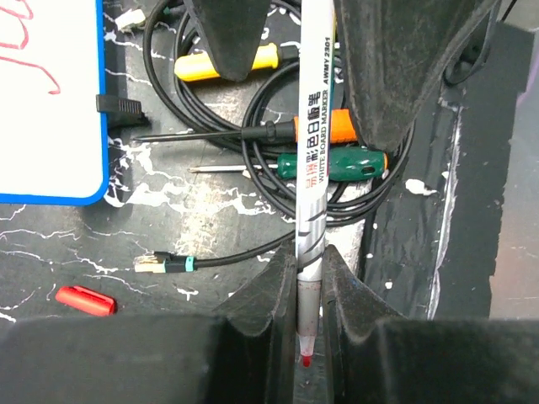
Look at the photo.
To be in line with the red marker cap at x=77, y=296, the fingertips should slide 17.6 centimetres left.
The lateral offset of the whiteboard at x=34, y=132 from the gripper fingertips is 17.7 centimetres left.
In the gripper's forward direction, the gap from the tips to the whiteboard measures 10.1 centimetres.
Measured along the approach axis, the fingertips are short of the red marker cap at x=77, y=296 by 3.8 centimetres.
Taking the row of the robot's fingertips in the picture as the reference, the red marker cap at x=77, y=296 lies below it.
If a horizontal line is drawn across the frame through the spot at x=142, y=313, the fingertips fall above it.
